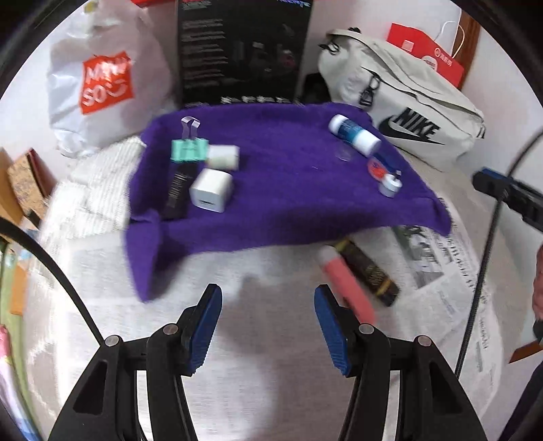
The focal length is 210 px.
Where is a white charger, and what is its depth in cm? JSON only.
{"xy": [212, 189], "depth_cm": 17.1}
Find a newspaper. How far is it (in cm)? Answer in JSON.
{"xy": [268, 380], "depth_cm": 12.2}
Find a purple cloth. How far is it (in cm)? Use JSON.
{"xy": [295, 193], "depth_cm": 21.3}
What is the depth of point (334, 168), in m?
0.245
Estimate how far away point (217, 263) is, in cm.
16.8
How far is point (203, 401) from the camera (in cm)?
10.6
